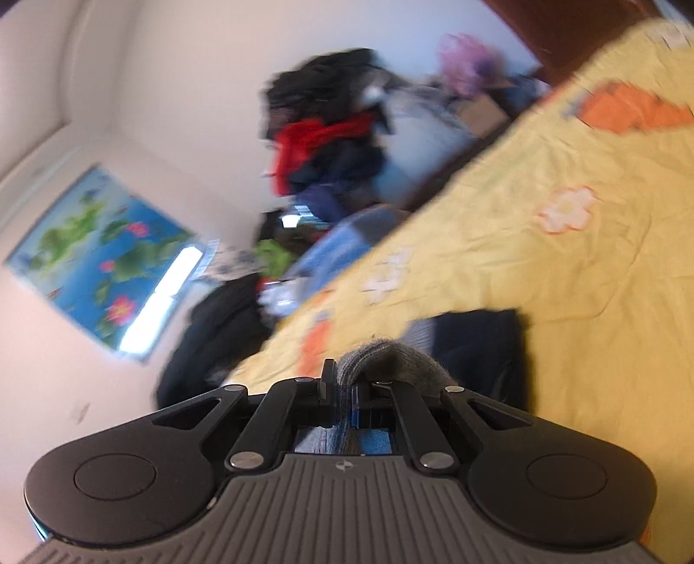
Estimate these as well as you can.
Query: Estimate depth: the surface at (293, 129).
Result: around 1.44 m
Query: How far is the surface at (281, 39) from me, looking through this camera?
Result: around 1.59 m
Query: What distance separates the surface at (108, 234) from the camera?
Result: around 2.05 m
Query: How far does the surface at (243, 85) lie from the point of view of this shot?
Result: around 1.89 m
Query: What's the range from the camera to the surface at (117, 291)?
Result: around 1.98 m
